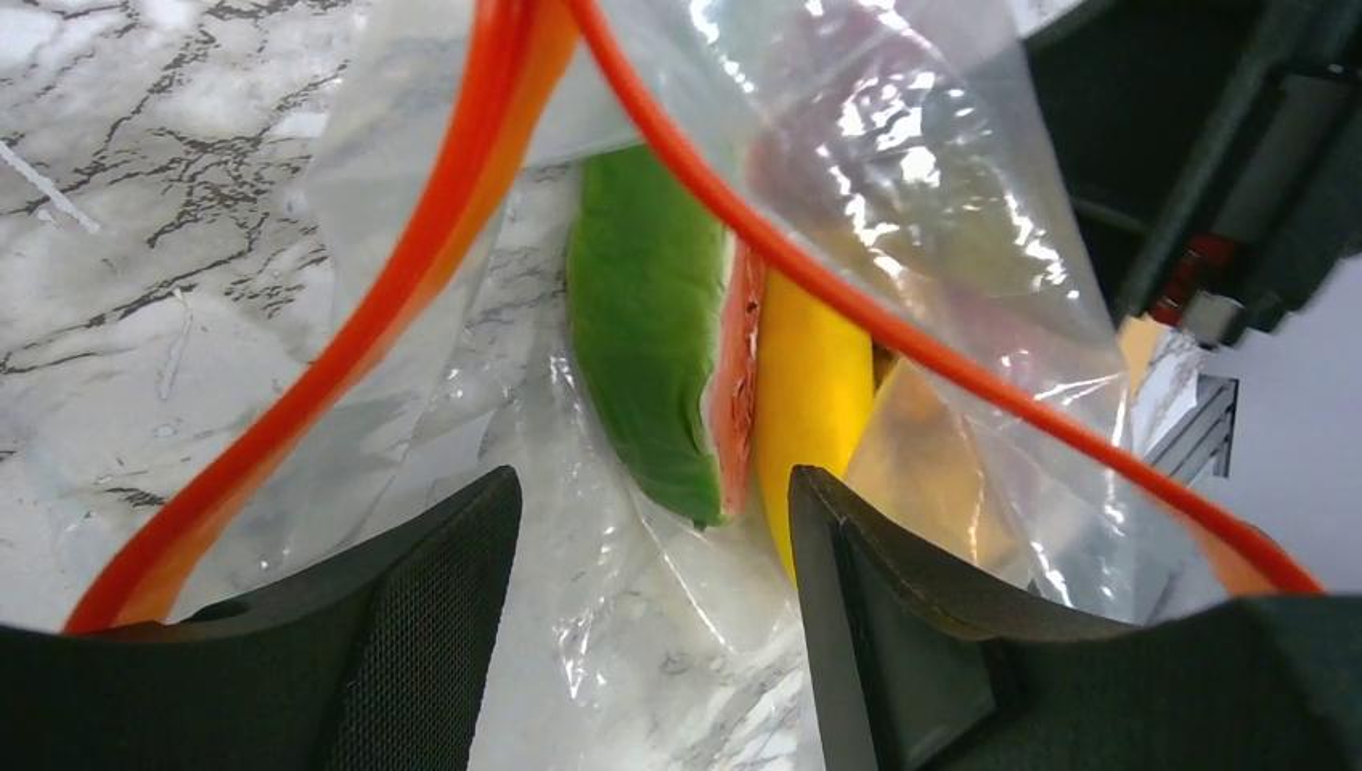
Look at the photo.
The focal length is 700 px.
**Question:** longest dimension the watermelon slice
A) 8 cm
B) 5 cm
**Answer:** A

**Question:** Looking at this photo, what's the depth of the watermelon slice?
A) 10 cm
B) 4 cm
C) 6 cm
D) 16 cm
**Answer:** D

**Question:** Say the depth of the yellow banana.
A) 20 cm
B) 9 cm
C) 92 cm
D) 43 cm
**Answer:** A

